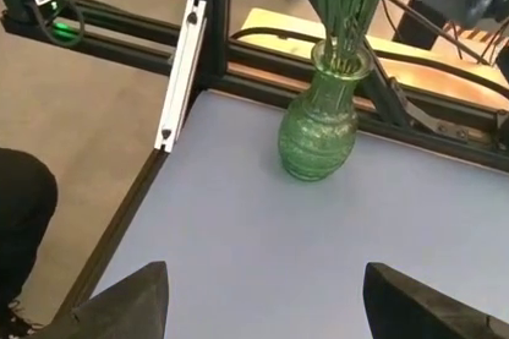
The along-axis distance from the fingertips to the small green vase works out to 25.9 centimetres.
The sideways correction needed to align the end effector with the small green vase is 6.5 centimetres right.
